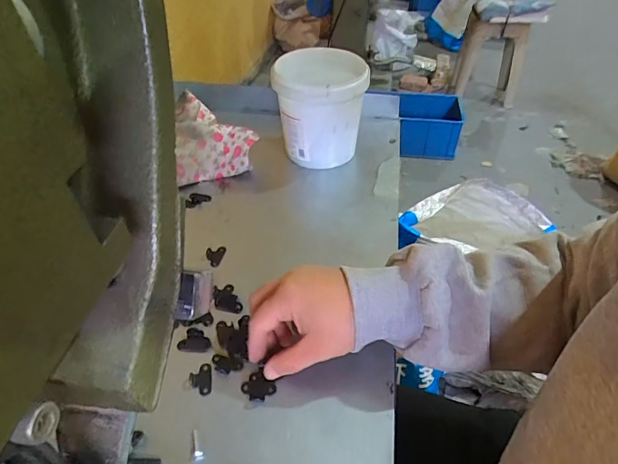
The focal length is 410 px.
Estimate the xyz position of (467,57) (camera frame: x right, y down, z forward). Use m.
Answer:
(0.910, -0.998, 2.351)

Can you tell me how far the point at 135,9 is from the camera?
5.65 inches

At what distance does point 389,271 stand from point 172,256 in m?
0.205

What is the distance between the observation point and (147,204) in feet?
0.519

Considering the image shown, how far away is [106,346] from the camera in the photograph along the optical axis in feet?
0.553

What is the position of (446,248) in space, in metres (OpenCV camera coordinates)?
(0.114, 0.013, 0.335)

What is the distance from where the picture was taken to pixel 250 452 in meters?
0.309

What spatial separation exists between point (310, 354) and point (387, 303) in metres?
0.074

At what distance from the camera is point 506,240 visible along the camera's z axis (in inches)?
38.92

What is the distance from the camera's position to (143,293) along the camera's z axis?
163 mm

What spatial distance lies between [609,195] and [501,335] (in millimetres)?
1876

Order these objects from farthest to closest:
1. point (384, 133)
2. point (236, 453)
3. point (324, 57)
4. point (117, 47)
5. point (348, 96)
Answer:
1. point (384, 133)
2. point (324, 57)
3. point (348, 96)
4. point (236, 453)
5. point (117, 47)

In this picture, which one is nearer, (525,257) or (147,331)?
(147,331)

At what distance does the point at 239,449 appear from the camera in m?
0.310

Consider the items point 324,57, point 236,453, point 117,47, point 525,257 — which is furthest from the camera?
point 324,57

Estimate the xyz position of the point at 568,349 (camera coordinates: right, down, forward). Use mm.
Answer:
(178, 80, 274)

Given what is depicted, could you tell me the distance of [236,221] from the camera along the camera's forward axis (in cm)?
50.5

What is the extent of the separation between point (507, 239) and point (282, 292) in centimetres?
83.3

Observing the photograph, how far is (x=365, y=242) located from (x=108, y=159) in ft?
1.183

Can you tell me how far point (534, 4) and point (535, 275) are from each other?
2.319 meters

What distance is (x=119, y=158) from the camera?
0.518 ft

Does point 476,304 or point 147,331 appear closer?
point 147,331
